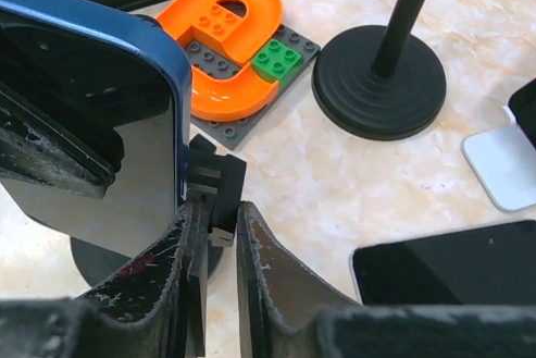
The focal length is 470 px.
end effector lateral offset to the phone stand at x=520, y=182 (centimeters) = right 22.5
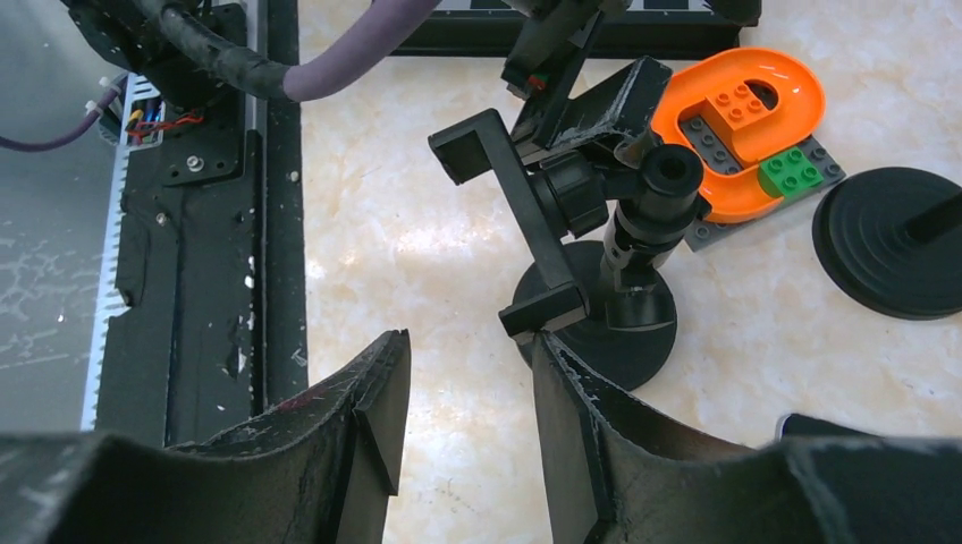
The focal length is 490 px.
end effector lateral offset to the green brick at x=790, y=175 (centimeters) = right 22.1
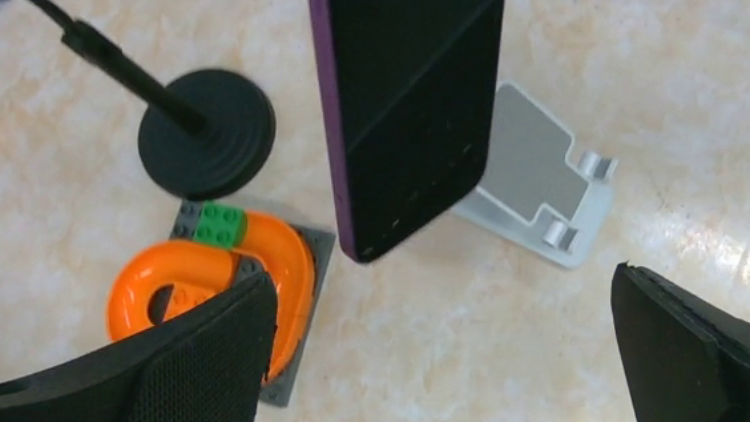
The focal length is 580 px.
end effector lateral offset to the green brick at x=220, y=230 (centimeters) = left 16.6
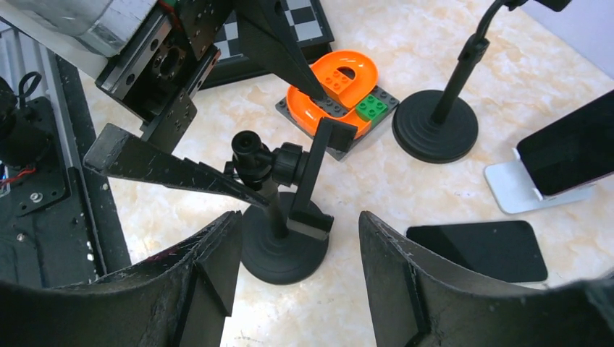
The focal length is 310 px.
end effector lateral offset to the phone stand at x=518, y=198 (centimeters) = right 26.2
